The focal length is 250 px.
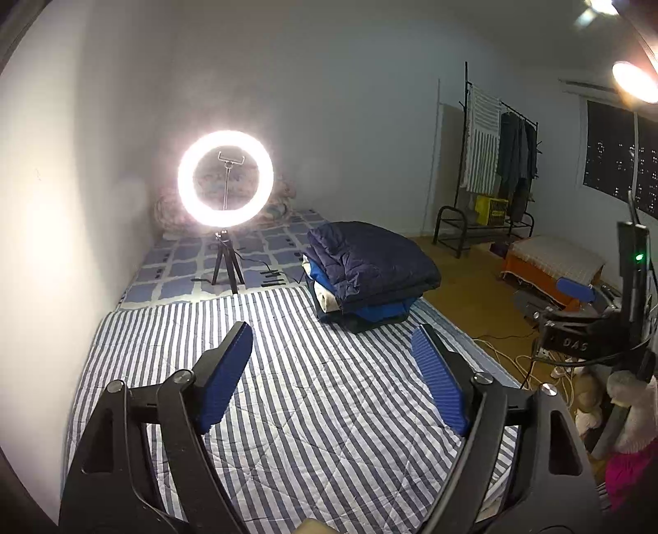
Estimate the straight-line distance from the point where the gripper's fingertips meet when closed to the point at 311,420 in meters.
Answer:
0.38

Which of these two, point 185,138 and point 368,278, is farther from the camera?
point 185,138

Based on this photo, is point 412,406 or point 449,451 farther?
point 412,406

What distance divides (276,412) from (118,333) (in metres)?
0.53

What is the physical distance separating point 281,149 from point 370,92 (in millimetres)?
915

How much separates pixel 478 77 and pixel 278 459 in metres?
3.39

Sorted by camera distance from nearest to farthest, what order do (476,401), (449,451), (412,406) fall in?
1. (476,401)
2. (449,451)
3. (412,406)

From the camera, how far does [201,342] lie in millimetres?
566

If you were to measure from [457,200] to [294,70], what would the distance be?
172.2cm

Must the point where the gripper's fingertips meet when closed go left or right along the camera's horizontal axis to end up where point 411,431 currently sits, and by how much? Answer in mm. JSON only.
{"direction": "right", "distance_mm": 149}

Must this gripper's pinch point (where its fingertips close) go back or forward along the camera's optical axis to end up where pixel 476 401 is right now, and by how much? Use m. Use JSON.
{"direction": "back", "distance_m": 0.059}

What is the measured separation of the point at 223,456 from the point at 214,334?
0.34 m

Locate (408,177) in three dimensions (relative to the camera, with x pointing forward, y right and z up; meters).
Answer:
(2.179, 0.729, 0.788)

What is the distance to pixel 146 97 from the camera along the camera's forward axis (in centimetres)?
83.9

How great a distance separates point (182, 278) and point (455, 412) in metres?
0.99

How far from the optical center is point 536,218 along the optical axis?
95.59 inches

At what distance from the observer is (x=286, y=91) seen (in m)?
1.56

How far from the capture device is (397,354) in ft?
1.89

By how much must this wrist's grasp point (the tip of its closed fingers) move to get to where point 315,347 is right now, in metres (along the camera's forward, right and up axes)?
(0.464, -0.035, -0.172)

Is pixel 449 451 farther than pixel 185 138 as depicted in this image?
No

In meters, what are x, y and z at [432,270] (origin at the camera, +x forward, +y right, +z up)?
(0.655, 0.278, -0.022)

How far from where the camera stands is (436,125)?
2084mm

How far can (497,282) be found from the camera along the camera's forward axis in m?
1.80

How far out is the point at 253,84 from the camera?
4.783 ft

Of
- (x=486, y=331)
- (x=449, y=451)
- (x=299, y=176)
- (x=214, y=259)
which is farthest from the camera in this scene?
(x=299, y=176)

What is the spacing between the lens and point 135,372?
0.42m

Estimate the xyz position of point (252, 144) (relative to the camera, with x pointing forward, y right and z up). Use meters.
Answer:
(0.641, -0.219, 0.334)
